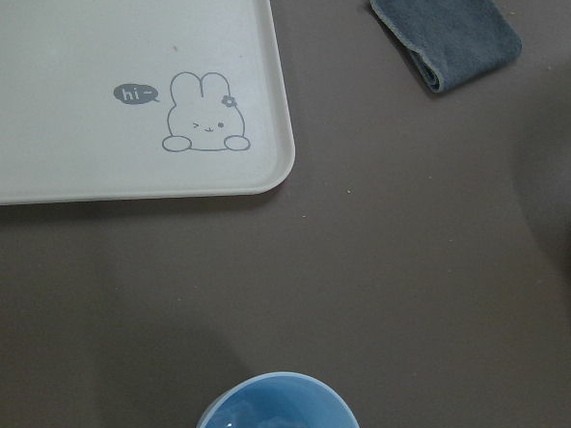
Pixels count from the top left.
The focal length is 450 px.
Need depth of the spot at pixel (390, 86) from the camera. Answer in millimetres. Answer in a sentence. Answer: The camera sees the spot at pixel (390, 86) at a depth of 377 millimeters.
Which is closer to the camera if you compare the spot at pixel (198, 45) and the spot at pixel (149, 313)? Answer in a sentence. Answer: In the depth comparison of the spot at pixel (198, 45) and the spot at pixel (149, 313), the closer one is the spot at pixel (149, 313).
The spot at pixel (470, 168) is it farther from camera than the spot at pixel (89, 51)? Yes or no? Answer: yes
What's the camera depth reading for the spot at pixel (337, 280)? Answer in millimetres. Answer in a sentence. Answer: The distance between the lens and the spot at pixel (337, 280) is 307 millimeters.
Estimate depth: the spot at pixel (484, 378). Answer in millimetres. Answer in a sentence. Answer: From where the picture was taken, the spot at pixel (484, 378) is about 314 millimeters away.
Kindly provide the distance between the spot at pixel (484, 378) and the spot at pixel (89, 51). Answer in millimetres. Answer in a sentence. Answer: The segment joining the spot at pixel (484, 378) and the spot at pixel (89, 51) has a length of 357 millimeters.
